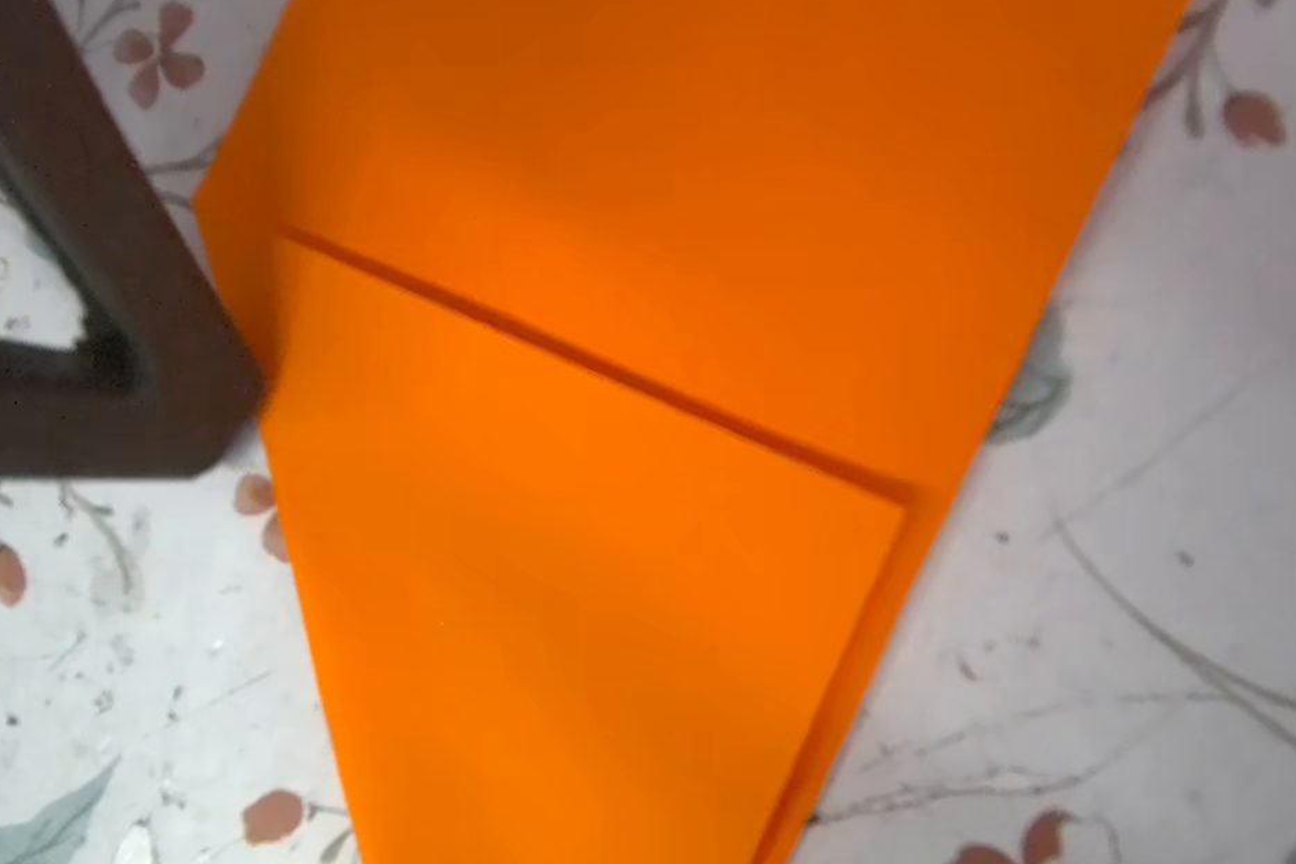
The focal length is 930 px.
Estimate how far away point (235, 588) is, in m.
0.115
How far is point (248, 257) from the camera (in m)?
0.118
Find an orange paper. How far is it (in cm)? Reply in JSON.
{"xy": [720, 43], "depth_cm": 10.7}
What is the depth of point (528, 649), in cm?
10.3
